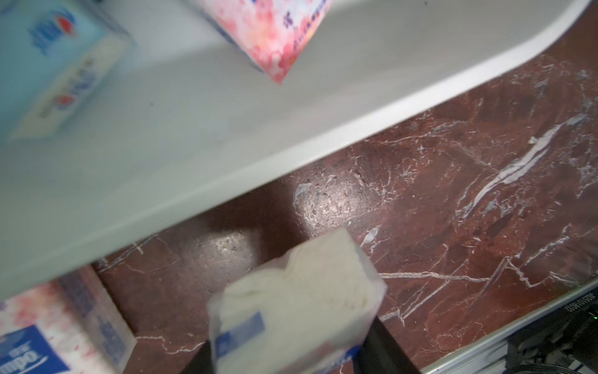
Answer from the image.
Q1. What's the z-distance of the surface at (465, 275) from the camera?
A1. Roughly 192 millimeters

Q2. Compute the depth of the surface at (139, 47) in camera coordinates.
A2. Roughly 89 millimeters

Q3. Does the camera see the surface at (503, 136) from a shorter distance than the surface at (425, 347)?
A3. Yes

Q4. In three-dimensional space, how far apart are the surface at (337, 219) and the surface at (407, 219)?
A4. Roughly 57 millimeters

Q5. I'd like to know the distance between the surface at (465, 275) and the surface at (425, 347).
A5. Roughly 81 millimeters

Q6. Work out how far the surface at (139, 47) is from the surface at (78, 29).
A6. Roughly 28 millimeters

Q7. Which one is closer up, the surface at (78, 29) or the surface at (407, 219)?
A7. The surface at (78, 29)

